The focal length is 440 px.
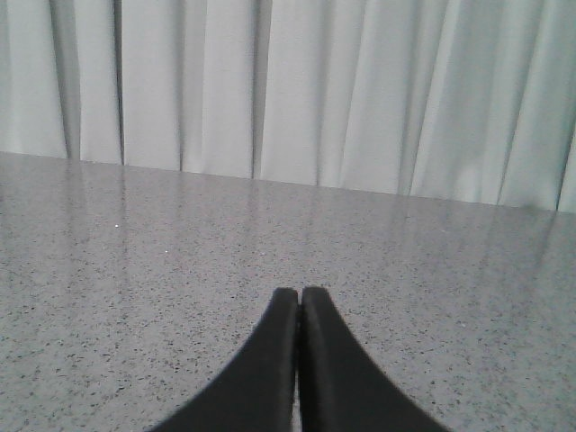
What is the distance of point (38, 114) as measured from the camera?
2.689 feet

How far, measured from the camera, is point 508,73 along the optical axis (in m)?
0.70

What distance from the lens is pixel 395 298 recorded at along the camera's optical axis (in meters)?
0.41

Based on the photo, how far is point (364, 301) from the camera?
40.1cm

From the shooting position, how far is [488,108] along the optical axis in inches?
28.59

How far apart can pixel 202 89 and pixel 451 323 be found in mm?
560

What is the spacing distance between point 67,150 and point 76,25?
22.7cm

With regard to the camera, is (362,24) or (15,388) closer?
(15,388)

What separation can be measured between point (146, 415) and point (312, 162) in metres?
0.57

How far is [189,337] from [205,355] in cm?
2.4

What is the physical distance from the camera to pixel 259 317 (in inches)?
13.70

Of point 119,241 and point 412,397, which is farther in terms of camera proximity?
point 119,241

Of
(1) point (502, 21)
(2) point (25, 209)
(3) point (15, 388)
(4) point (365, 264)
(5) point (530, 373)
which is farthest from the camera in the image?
(1) point (502, 21)

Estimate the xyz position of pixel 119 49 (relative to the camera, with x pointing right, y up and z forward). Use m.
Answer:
(-0.275, 0.255, 0.774)

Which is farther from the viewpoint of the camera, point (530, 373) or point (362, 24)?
point (362, 24)

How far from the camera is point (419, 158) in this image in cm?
73.5

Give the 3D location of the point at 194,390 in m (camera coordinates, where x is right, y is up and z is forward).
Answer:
(-0.049, -0.115, 0.265)

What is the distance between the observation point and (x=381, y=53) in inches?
27.39

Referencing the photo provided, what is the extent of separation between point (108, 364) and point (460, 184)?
64.0 cm

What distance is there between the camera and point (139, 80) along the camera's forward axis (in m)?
0.77

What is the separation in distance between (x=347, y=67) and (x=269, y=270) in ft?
1.41

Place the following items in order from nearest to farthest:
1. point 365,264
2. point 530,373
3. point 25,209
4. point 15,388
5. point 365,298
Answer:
point 15,388
point 530,373
point 365,298
point 365,264
point 25,209

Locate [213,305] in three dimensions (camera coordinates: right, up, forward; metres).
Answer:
(-0.052, -0.088, 0.358)
